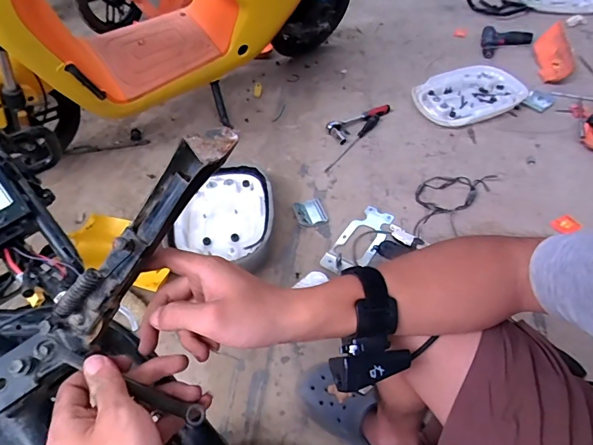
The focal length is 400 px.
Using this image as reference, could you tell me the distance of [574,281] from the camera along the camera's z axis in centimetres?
30.8

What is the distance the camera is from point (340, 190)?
1.152 meters

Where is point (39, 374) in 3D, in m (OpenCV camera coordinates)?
(-0.198, 0.117, 0.306)

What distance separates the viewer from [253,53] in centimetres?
129.2

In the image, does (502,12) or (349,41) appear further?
(502,12)

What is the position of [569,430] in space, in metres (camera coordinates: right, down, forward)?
(0.245, 0.187, 0.356)

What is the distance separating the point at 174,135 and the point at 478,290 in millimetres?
1200

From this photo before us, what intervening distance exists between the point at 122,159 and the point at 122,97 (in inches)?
9.18

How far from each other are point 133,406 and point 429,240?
88.0 cm

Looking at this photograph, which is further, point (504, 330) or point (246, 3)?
point (246, 3)

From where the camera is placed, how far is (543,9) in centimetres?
205.6

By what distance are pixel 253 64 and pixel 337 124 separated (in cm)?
56.1

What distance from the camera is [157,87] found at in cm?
116.3

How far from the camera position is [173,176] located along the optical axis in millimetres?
293

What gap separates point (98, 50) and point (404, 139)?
38.26 inches

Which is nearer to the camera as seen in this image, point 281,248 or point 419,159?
point 281,248

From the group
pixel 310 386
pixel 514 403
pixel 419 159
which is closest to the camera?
pixel 514 403

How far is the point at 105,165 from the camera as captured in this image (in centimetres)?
126.1

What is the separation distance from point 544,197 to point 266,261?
0.823 m

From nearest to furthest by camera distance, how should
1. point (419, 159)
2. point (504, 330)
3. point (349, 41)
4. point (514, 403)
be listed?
point (514, 403), point (504, 330), point (419, 159), point (349, 41)

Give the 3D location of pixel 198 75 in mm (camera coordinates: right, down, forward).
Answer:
(-306, -458, 1239)

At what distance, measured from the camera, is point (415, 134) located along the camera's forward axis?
1333 millimetres

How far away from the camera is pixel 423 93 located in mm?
1477
